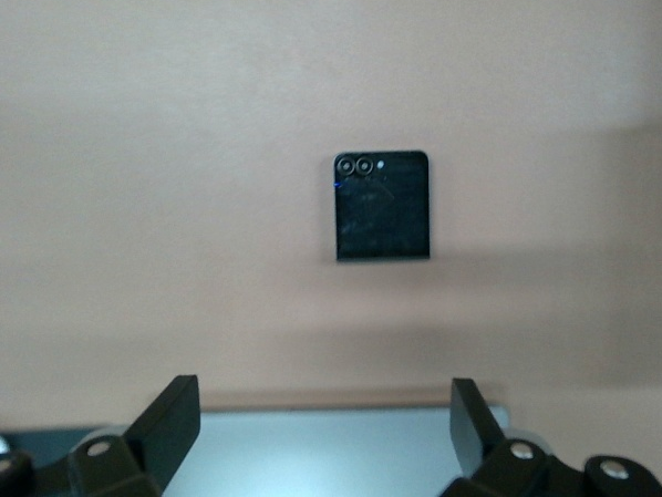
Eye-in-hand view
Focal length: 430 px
left-right and up-down from the gripper's centerline to the black phone = 0.032 m to the right; 0.067 m up.
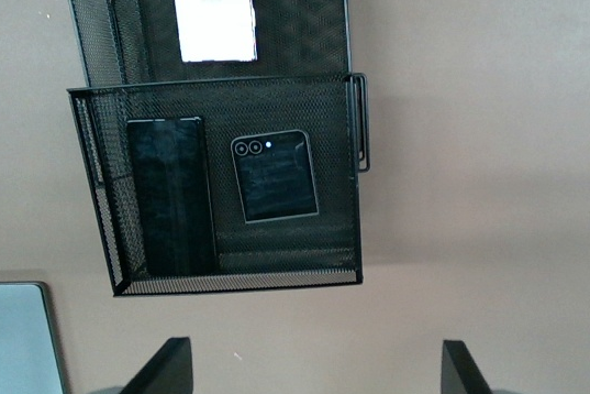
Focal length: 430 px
left-right and up-down from the gripper's centerline to the black phone at (166,146) = 0.155 m to the left; 0.077 m up.
